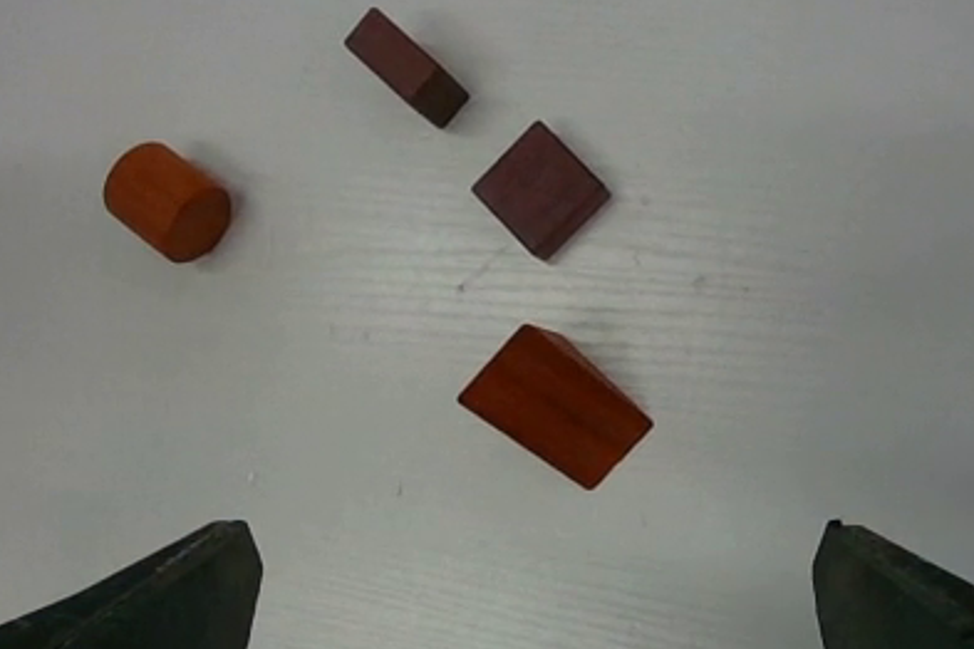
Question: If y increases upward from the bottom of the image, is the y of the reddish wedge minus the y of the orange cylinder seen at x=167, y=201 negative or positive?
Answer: negative

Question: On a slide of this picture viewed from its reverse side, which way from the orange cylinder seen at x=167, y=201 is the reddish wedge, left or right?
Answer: left

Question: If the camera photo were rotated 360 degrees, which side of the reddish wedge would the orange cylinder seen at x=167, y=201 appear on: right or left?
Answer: left

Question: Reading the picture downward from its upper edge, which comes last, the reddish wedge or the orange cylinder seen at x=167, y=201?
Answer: the reddish wedge

